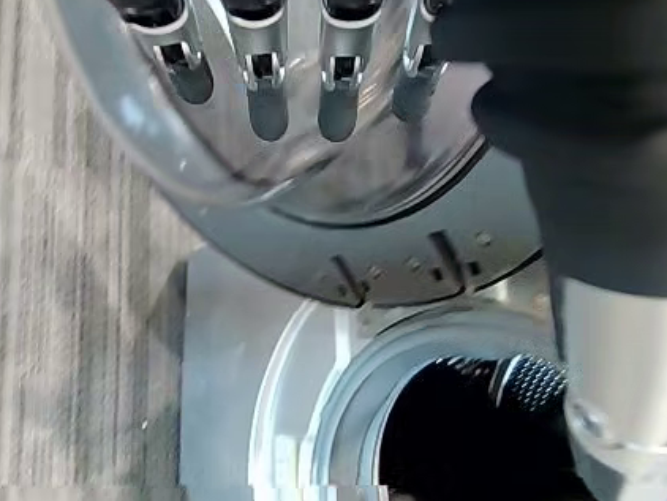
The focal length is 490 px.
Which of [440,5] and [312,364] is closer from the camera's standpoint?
[440,5]

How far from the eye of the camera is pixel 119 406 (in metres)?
0.641

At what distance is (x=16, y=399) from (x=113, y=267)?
195 millimetres

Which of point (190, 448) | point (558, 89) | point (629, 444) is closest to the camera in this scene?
point (558, 89)

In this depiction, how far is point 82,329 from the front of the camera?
2.055 feet

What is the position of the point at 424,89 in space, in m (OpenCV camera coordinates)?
(0.027, -0.048, 0.149)

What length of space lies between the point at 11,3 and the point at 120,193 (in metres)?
0.274

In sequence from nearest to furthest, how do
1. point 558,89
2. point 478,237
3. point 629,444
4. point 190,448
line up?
point 558,89, point 629,444, point 478,237, point 190,448

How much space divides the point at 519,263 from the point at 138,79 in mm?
246

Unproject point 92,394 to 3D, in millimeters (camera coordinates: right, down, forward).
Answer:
(-310, 185, 621)

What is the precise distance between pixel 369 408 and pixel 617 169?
0.426 meters

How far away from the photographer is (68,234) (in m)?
0.635

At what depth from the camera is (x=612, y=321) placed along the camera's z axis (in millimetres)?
77

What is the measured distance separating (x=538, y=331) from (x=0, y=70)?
0.687m

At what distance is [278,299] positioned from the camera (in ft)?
1.687

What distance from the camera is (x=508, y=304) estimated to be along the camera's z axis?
13.55 inches

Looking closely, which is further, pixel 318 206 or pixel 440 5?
pixel 318 206

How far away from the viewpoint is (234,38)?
13.9cm

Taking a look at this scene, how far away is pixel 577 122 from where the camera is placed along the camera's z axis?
64mm

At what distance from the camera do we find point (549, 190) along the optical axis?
73mm

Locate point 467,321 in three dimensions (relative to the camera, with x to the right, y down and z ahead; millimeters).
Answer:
(99, 53, 371)

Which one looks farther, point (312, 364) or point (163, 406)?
point (163, 406)

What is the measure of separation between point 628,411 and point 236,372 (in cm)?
51.5
